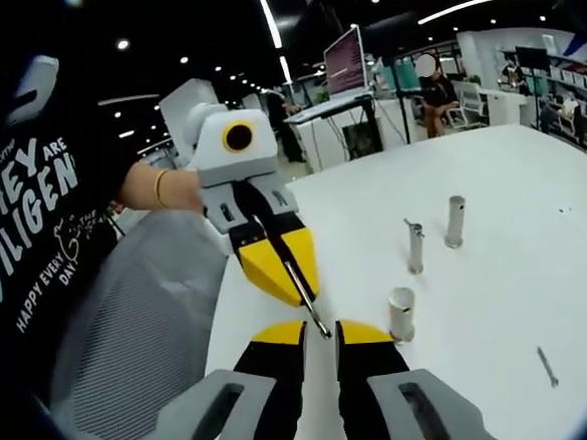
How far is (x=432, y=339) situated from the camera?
0.14 meters

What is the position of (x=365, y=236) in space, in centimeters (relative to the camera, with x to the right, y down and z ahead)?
(10.6, 2.3, 29.8)

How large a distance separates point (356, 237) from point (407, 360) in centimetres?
19.6

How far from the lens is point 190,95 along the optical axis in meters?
3.29

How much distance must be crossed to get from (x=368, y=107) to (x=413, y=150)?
0.32m

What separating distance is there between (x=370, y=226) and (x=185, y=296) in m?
0.31

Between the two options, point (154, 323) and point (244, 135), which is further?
point (154, 323)

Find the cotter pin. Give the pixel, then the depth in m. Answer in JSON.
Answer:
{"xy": [306, 301], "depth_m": 0.113}

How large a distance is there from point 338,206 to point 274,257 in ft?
0.95

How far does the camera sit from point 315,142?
76.60 inches

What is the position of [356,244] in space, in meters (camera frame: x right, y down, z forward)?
(0.090, 0.034, 0.292)

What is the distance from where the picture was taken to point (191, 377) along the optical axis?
19.0cm

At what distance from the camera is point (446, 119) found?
1.64 metres

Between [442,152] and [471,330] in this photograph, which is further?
[442,152]

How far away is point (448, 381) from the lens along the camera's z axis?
9.9 cm

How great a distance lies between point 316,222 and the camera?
0.38 m

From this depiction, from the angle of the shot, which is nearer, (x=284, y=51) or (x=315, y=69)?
(x=284, y=51)

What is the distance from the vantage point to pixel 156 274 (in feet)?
0.87
